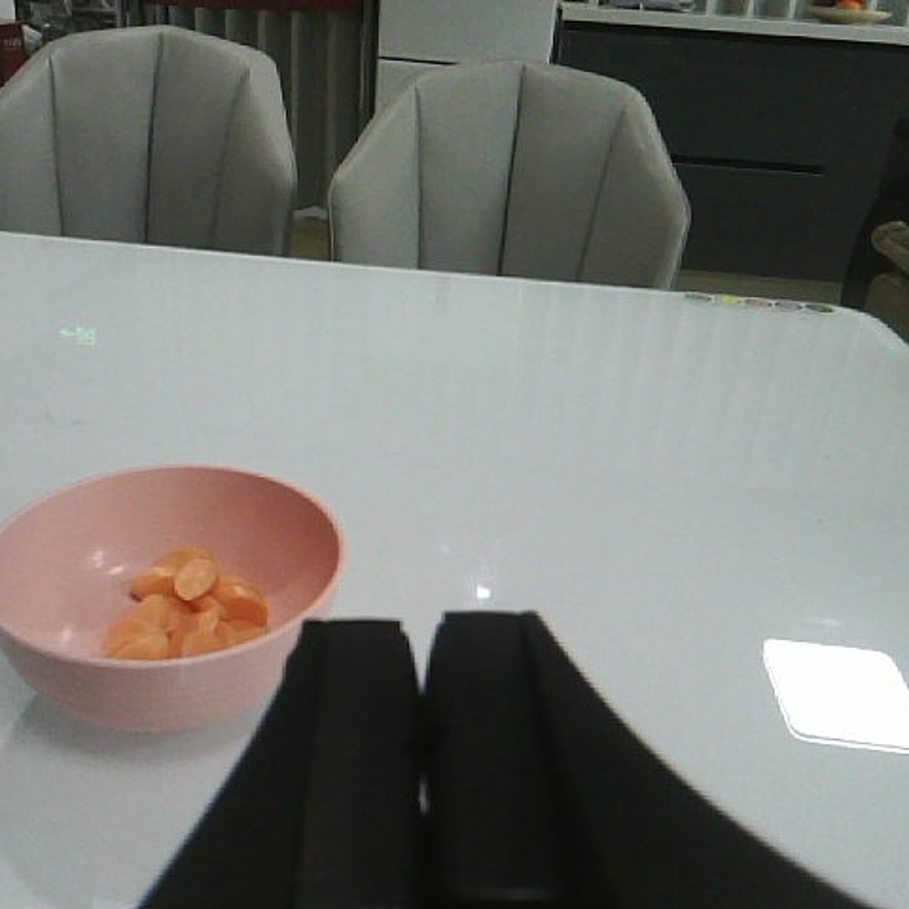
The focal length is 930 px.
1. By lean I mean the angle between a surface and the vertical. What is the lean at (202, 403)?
90°
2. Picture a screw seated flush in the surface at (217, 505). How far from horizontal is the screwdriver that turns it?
31°
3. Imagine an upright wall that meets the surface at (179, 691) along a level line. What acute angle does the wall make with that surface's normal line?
80°
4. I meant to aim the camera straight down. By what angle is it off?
63°
